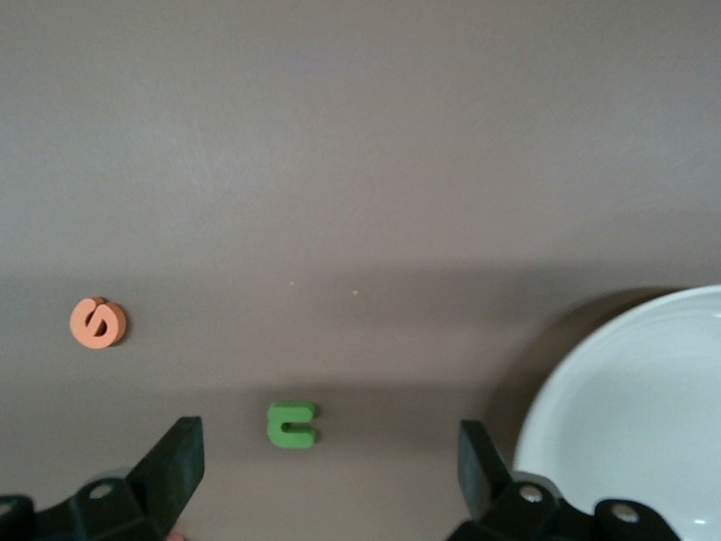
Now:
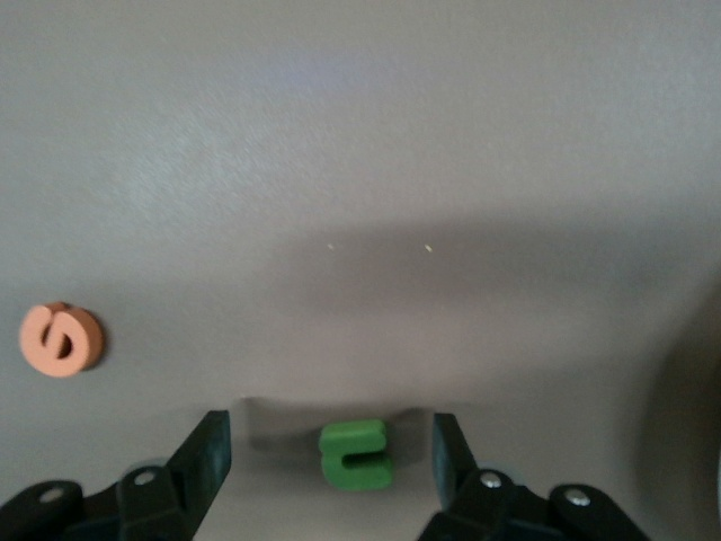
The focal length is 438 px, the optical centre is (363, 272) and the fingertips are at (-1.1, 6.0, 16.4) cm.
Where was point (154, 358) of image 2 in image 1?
[161, 343]
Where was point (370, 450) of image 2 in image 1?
[300, 421]
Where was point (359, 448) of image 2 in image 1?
[294, 419]
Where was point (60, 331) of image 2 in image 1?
[99, 317]
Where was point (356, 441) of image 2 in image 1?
[293, 414]
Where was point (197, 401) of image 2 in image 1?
[187, 377]
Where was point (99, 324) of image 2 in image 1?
[126, 315]
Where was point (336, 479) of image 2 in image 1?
[275, 438]
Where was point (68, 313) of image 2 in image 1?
[106, 306]
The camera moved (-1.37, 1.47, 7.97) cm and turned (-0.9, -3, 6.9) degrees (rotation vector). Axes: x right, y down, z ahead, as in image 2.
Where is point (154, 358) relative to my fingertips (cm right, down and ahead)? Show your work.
In image 1: (161, 343)
Lens distortion: small
With the camera's turn undone = (161, 343) rotated by (0.9, 3, -6.9) degrees = (198, 356)
Parallax in x = 198 - 154 = 44 px
Pixels from centre = 198 - 363 = -165 px
Depth = (focal length * move right - pixels from centre * move ahead) / parallax = (438 * (-1.37) - (-165) * 7.97) / 44 = (-600.06 - (-1315.05)) / 44 = 714.99 / 44 = 16.2 cm
Right of the camera = (x - centre x) * depth / focal length = (154 - 363) * 16.2 / 438 = -7.7 cm
Down from the camera = (y - centre y) * depth / focal length = (358 - 272) * 16.2 / 438 = 3.2 cm
From the fingertips = (right, down, depth) - fingertips = (-7.7, 3.2, 16.2) - (-1.1, 6.0, 16.4) = (-6.6, -2.8, -0.2) cm
Between the fingers? no
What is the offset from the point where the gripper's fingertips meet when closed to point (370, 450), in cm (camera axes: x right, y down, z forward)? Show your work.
In image 1: (300, 421)
Lens distortion: small
With the camera's turn undone = (300, 421) rotated by (0.9, 3, -6.9) degrees = (341, 418)
Parallax in y = 418 - 450 = -32 px
Pixels from centre = 418 - 272 = 146 px
Depth = (focal length * move down - pixels from centre * move ahead) / parallax = (438 * 1.47 - 146 * 7.97) / (-32) = (643.86 - 1163.62) / (-32) = -519.76 / (-32) = 16.2 cm
Right of the camera = (x - centre x) * depth / focal length = (370 - 363) * 16.2 / 438 = 0.3 cm
Down from the camera = (y - centre y) * depth / focal length = (450 - 272) * 16.2 / 438 = 6.6 cm
From the fingertips = (right, down, depth) - fingertips = (0.3, 6.6, 16.2) - (-1.1, 6.0, 16.4) = (1.4, 0.6, -0.2) cm
Between the fingers? yes
